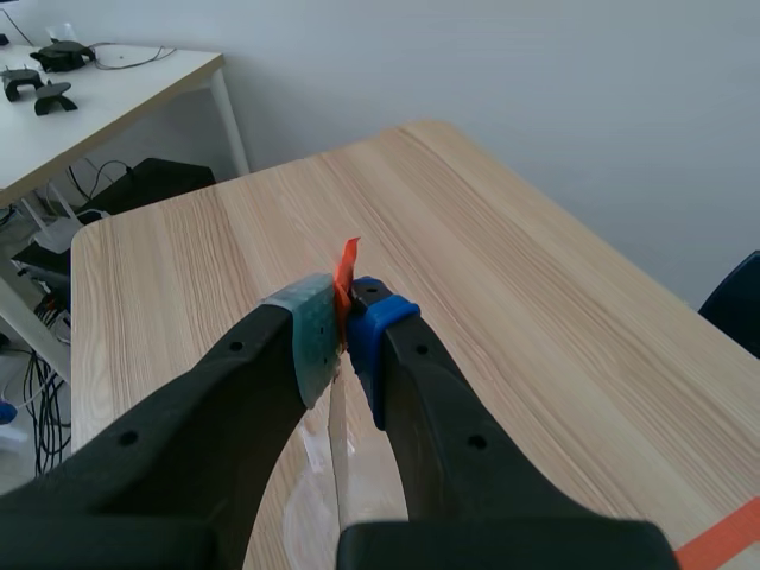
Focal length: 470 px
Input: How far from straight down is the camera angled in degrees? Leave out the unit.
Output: 44
